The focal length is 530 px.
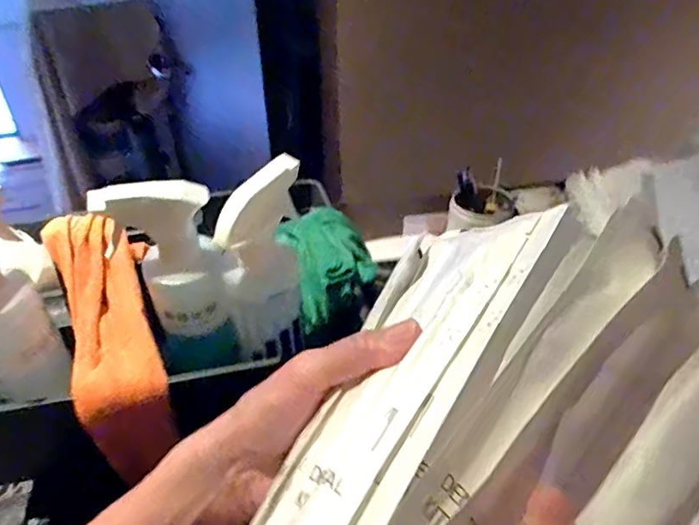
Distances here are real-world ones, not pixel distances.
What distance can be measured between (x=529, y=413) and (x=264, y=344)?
24.2 cm

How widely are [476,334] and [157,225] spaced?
0.252 meters

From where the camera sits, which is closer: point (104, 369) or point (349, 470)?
point (349, 470)

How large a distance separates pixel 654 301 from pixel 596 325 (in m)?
0.038

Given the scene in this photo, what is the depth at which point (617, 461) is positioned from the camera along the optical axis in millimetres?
256

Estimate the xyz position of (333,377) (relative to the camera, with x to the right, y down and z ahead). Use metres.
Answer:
(-0.009, 0.064, 0.293)

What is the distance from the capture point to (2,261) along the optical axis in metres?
0.396

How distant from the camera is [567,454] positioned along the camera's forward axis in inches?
9.48

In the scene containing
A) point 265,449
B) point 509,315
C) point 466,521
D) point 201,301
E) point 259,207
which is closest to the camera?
point 466,521

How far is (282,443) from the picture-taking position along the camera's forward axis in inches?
11.68

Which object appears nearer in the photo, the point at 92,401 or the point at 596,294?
the point at 596,294

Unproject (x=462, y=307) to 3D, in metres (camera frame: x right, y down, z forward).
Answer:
(0.056, 0.022, 0.265)

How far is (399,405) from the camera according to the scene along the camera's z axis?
24.2cm

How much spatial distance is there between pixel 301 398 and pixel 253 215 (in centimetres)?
13.8

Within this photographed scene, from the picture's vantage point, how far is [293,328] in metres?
0.433

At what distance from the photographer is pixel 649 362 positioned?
0.267m

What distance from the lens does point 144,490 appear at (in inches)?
12.26

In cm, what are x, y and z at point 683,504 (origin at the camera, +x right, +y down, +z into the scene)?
(15.4, 11.2, 25.3)

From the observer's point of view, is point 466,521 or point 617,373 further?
point 617,373

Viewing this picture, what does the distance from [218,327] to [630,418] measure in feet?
0.959

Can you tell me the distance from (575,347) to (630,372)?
3.8 cm

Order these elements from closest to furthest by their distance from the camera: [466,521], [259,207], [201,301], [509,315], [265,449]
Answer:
[466,521]
[509,315]
[265,449]
[259,207]
[201,301]

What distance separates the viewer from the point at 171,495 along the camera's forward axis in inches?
12.07
